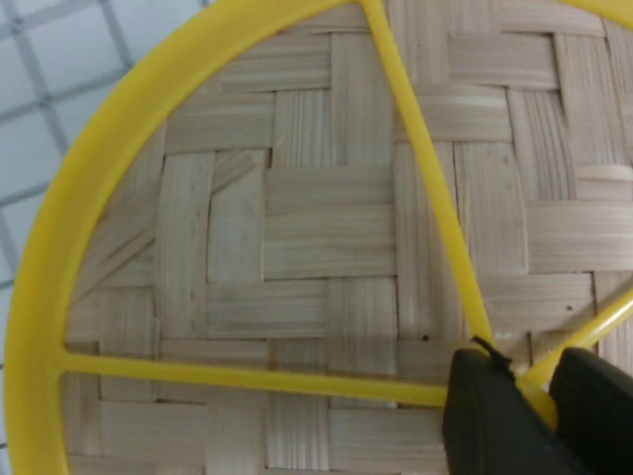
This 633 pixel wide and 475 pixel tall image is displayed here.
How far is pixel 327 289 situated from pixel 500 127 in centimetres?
5.0

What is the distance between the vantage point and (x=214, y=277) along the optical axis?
125 millimetres

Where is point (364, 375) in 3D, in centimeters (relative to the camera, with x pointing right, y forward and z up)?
(1.0, 12.1, -2.8)

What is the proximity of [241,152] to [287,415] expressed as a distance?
5.7cm

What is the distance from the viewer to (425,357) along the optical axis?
12.0 cm

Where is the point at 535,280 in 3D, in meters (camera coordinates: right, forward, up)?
(0.044, 0.121, -0.009)

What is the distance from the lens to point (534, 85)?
0.13 metres

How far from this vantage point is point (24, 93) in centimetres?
25.8

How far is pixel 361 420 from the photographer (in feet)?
0.40

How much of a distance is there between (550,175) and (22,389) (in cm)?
12.4

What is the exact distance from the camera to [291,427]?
0.402ft

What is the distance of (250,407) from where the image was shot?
0.406 feet

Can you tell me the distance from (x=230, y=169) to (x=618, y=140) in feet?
0.27

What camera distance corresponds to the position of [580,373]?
10.6 centimetres

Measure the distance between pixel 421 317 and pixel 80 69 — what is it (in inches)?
8.08

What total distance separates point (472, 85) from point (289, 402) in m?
0.08

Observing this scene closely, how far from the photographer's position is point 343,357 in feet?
0.40

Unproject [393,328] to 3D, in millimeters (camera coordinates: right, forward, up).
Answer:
(16, 121, -19)
